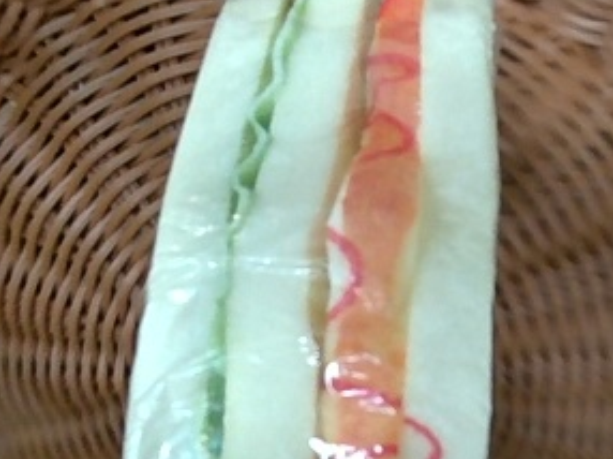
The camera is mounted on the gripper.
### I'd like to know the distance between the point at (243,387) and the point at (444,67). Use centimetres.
Just about 5.8 centimetres.

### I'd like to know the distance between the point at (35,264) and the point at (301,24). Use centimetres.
Just about 13.1 centimetres.

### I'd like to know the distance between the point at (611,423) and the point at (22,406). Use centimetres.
Just about 16.9 centimetres.

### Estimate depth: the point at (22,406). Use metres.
Looks like 0.249 metres.

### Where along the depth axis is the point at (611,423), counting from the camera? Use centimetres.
Close to 21.6 centimetres.

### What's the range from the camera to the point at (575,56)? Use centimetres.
It's about 19.7 centimetres away.

